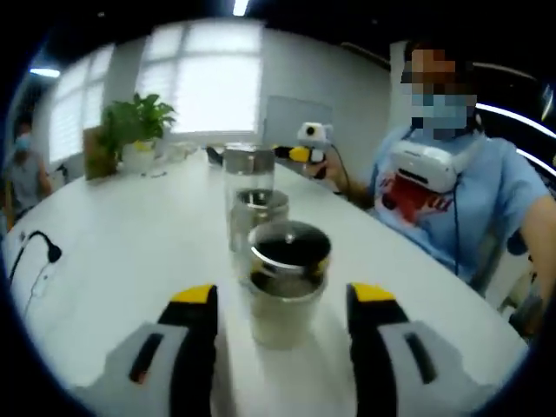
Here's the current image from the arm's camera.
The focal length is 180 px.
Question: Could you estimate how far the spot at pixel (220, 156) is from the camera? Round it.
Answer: 69 centimetres

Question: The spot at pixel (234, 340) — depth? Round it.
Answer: 11 centimetres

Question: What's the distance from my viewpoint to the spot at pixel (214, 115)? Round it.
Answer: 197 centimetres

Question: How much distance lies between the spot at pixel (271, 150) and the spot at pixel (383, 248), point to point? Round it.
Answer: 21 centimetres

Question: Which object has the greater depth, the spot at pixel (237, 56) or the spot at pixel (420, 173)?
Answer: The spot at pixel (237, 56)

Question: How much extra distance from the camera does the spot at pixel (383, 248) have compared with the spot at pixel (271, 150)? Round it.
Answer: 4 centimetres

